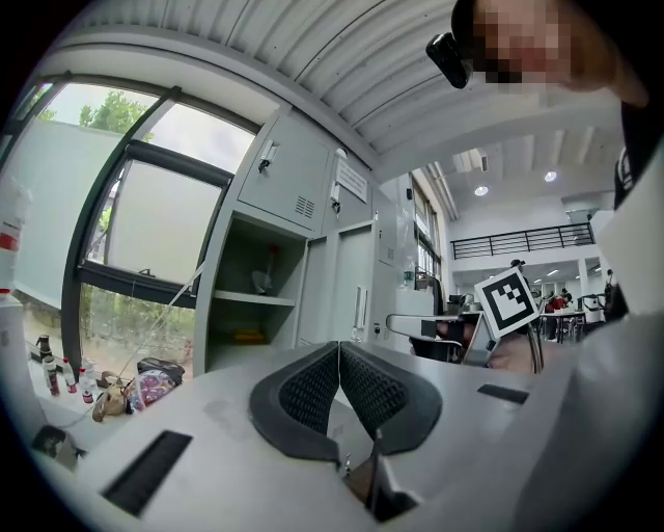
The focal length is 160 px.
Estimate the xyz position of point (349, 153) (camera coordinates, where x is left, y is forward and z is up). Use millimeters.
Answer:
(-161, 1480, 1216)

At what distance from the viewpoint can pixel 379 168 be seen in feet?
5.433

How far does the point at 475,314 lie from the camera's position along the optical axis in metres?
0.139

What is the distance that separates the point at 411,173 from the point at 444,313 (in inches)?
151.44

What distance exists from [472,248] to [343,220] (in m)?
7.062

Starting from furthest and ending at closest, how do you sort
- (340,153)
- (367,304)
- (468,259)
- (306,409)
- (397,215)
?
(468,259) → (397,215) → (340,153) → (367,304) → (306,409)

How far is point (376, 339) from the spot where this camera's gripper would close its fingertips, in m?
0.665

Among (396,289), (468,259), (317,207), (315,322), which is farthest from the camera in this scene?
(468,259)

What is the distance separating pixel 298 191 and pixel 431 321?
20.29 inches

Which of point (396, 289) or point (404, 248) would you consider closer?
point (396, 289)

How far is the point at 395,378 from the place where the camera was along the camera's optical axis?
6.1 cm

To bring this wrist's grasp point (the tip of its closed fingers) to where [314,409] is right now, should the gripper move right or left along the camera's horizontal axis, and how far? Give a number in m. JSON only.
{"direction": "left", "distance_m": 0.019}

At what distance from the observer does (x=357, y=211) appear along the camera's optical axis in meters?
0.703

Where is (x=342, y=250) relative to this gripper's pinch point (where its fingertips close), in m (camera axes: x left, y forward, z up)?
(-0.015, 0.297, 0.092)

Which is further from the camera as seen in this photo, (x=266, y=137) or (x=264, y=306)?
(x=264, y=306)

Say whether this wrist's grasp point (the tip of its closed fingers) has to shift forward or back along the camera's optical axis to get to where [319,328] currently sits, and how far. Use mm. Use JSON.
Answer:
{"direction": "forward", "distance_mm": 277}

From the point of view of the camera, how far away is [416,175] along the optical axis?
397.7 centimetres

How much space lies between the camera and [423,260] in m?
3.736

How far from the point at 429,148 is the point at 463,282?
6128 mm

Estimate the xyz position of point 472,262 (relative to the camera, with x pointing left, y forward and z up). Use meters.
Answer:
(-5.447, 5.000, 0.129)

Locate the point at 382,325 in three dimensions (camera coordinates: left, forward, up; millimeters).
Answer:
(-247, 756, -309)

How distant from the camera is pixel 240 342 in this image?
553 mm

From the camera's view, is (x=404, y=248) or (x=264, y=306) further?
(x=404, y=248)

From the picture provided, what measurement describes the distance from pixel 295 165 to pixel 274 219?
23.0cm

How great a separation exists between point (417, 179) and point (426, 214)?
1.226 metres

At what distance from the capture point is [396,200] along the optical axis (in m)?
2.158

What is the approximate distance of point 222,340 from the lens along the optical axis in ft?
1.701
